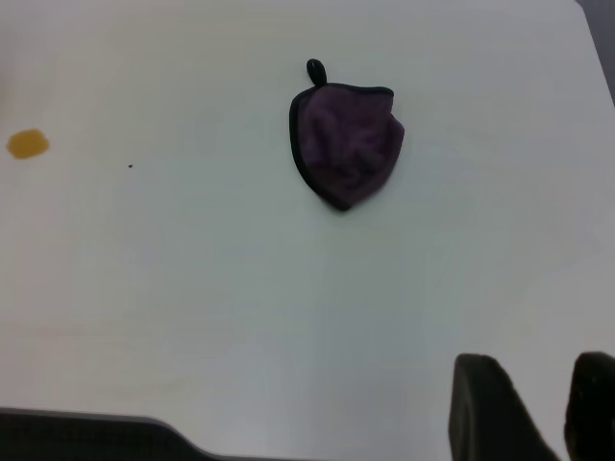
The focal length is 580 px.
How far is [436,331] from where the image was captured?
50.6cm

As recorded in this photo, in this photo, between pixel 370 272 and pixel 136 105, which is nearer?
pixel 370 272

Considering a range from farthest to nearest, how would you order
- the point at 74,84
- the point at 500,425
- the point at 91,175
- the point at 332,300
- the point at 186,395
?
the point at 74,84
the point at 91,175
the point at 332,300
the point at 186,395
the point at 500,425

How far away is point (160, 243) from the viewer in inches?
21.17

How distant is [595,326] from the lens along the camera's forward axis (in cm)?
51.6

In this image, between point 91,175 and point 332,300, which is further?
point 91,175

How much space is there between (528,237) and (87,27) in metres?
0.537

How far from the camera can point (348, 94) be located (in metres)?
0.615

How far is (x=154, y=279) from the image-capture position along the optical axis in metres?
0.518

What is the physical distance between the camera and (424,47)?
693 millimetres

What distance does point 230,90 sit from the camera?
641 mm

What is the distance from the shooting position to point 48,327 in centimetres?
49.2

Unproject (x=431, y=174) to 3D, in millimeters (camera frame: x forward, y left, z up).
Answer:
(596, -132, 62)

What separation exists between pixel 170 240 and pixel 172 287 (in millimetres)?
49

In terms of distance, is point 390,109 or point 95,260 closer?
point 95,260

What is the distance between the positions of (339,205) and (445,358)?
170 mm

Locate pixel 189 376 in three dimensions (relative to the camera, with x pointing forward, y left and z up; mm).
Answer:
(475, 91, -115)

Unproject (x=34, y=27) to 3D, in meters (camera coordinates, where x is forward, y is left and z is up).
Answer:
(0.677, 0.308, 0.239)

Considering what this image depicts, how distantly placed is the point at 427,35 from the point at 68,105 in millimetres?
416

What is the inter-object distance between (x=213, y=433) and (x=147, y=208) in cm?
22.1

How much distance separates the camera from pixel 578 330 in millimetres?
513

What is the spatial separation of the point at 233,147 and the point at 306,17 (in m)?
0.218

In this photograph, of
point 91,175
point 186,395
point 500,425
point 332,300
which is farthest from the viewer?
point 91,175
